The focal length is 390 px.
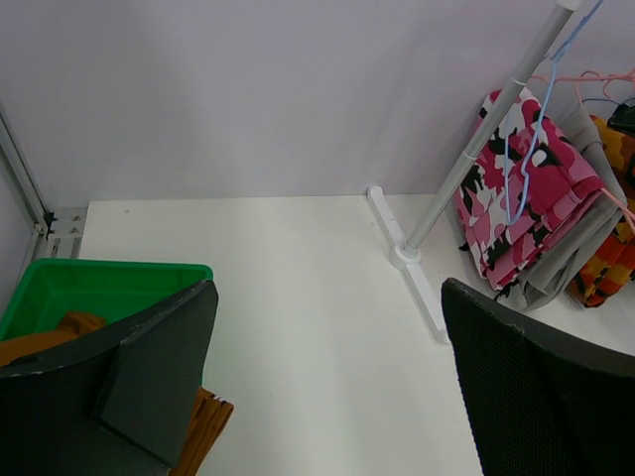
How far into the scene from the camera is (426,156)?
0.81m

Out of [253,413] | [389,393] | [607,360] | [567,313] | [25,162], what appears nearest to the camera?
[607,360]

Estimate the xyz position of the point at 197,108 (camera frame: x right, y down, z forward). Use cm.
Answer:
(-19.8, -20.6, 61.1)

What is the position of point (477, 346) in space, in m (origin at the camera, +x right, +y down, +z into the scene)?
(0.045, 0.032, 0.113)

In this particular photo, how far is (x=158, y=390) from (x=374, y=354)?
0.54 m

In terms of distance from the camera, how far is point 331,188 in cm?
82.1

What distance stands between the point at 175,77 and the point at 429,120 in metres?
0.46

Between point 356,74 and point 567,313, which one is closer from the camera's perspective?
point 356,74

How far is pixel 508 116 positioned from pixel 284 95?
15.12 inches

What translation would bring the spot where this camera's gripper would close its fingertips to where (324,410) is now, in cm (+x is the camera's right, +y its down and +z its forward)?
(0.2, 21.8, 38.5)

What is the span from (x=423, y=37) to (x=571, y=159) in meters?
0.29

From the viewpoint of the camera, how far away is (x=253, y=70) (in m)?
0.59

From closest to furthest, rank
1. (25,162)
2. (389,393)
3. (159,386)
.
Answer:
(159,386)
(389,393)
(25,162)

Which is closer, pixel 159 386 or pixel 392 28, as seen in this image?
pixel 159 386

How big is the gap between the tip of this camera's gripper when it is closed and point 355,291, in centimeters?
53.9

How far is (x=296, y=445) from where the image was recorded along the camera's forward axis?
49.6cm

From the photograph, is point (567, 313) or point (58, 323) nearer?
point (58, 323)

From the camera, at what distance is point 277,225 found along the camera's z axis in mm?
747

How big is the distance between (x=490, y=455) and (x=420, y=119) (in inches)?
27.88

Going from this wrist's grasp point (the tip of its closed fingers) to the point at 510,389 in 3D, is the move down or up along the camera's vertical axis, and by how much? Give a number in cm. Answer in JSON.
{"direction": "down", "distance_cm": 1.7}

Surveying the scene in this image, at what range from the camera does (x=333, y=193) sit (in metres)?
0.83

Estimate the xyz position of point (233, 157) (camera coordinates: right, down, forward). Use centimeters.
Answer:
(-16.0, -14.7, 69.8)

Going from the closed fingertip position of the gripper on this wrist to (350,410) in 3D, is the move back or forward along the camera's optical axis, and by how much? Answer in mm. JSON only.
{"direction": "forward", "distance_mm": 391}

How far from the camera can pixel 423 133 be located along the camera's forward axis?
2.510 ft

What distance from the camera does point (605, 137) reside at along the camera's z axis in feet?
2.21

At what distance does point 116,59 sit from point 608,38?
81.3cm

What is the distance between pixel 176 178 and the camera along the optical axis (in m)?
0.70
